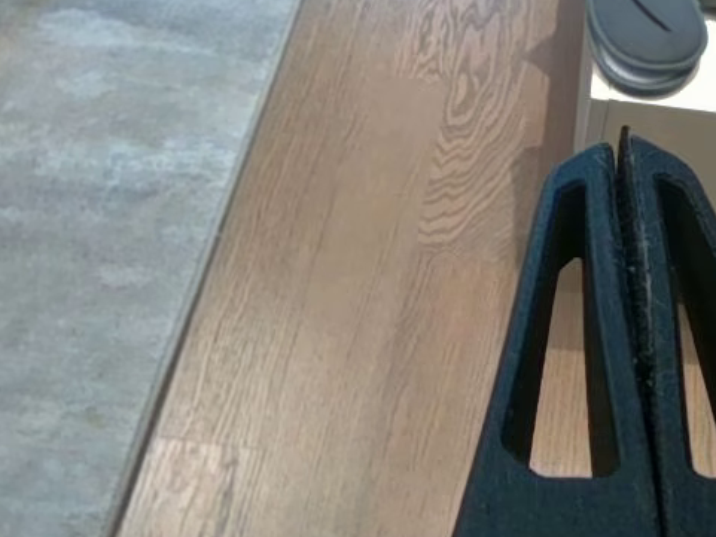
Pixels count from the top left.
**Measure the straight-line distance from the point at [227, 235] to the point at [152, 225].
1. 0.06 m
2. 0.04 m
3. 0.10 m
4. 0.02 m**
3. 0.10 m

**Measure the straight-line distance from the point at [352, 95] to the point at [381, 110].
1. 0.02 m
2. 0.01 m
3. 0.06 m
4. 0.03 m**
3. 0.06 m

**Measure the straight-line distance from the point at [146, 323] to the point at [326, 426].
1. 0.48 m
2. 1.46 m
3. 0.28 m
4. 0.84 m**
3. 0.28 m

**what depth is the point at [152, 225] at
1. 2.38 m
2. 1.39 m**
2. 1.39 m

